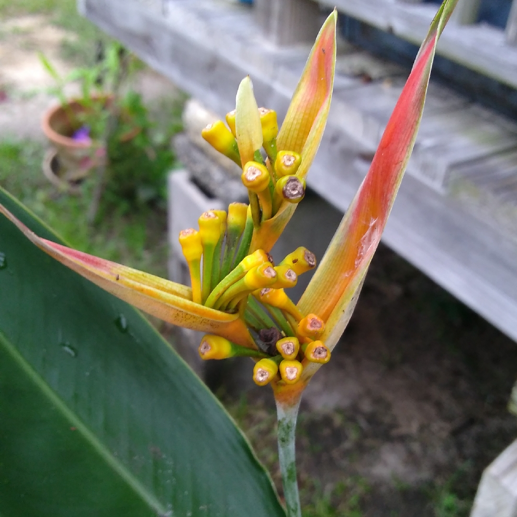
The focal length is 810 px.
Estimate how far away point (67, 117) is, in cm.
263.3
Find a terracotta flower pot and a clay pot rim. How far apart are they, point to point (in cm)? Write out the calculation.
Terracotta flower pot: at (69, 147), depth ≈ 248.5 cm
Clay pot rim: at (57, 135), depth ≈ 251.4 cm
Offset across the image ≈ 6.2 cm
Depth offset = 251.4 - 248.5 = 2.9 cm
Total distance = sqrt(offset across the image^2 + depth offset^2) = sqrt(6.2^2 + 2.9^2) = 6.8 cm
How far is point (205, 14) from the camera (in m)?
1.67
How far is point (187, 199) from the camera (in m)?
1.90
